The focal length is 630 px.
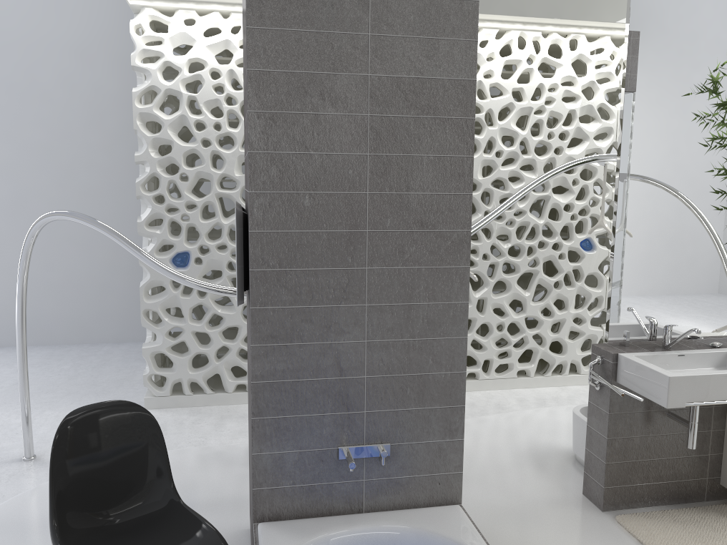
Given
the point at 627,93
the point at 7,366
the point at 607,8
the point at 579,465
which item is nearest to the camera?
the point at 627,93

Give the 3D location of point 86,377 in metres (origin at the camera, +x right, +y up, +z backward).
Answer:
(-2.58, -0.98, -5.92)

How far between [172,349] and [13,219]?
9.83ft

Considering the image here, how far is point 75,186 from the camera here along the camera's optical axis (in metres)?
6.89

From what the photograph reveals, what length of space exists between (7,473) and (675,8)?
183 inches

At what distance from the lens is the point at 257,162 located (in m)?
2.13

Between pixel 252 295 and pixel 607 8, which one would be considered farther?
pixel 607 8

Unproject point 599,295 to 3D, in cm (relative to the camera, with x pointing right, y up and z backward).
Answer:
(215, -21, -578)

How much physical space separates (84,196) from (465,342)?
5796 millimetres

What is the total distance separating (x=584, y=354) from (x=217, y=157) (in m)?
3.91

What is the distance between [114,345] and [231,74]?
3667 mm

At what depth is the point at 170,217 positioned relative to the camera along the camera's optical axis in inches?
195

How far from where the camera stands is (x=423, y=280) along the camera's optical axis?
2.31 meters

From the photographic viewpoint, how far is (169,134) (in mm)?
4864

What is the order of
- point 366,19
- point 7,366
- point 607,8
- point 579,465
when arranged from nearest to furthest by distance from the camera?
point 366,19, point 579,465, point 607,8, point 7,366

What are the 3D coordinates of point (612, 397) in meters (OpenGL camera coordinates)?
(1.26, -0.63, -3.22)

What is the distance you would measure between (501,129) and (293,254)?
12.0 ft

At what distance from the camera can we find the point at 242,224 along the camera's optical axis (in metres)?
2.24

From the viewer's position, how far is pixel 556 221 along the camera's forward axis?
563 cm

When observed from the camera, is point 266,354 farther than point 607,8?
No

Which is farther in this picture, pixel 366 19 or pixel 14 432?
pixel 14 432

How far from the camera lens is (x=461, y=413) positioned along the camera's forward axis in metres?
2.41

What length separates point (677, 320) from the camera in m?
3.37
